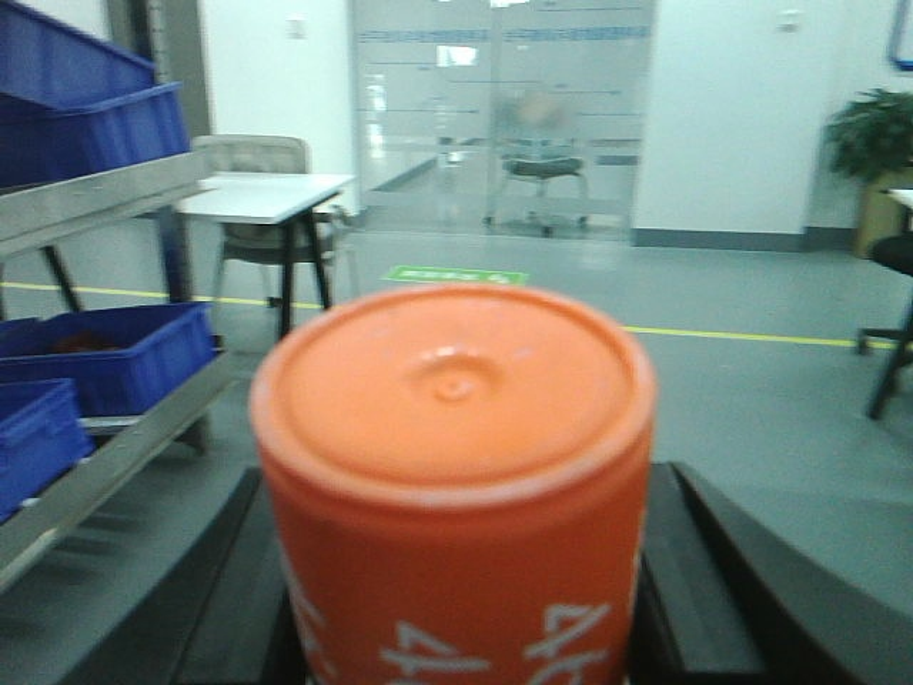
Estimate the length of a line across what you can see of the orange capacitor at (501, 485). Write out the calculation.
Real size ≈ 4.1 cm
Edge pixels: (268, 485), (645, 485)
Size in the image = 645 − 268 = 377 px
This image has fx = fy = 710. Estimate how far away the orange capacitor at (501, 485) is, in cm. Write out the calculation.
Distance = focal length × real size / size in the image = 710 × 4.1 / 377 = 7.7 cm
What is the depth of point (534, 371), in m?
0.08
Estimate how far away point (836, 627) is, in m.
0.07
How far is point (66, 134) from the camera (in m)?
1.47
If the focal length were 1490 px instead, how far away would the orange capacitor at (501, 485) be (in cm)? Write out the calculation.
Distance = focal length × real size / size in the image = 1490 × 4.1 / 377 = 16.2 cm
